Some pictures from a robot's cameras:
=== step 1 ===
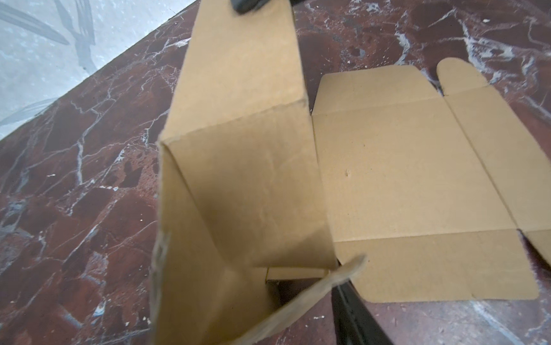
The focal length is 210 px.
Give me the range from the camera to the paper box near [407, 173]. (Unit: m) 0.202 m
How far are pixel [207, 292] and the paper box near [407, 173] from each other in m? 0.199 m
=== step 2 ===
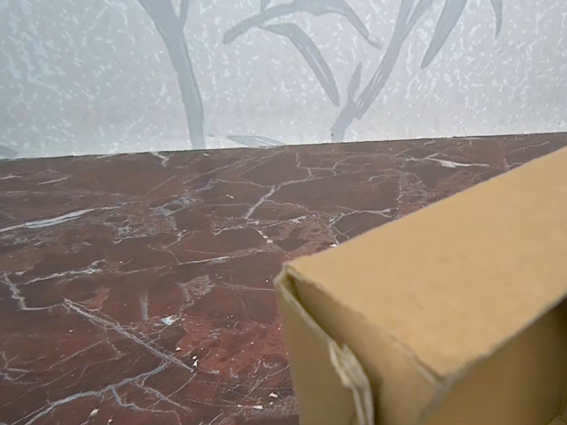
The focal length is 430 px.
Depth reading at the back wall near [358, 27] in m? 0.626 m
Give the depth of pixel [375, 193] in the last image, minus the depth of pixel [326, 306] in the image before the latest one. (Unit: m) 0.321 m
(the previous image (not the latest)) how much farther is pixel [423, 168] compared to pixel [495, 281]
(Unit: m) 0.046 m
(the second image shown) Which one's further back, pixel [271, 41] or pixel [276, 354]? Pixel [271, 41]
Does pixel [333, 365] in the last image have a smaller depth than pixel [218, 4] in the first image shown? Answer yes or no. Yes
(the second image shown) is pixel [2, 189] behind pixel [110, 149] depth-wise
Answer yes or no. No
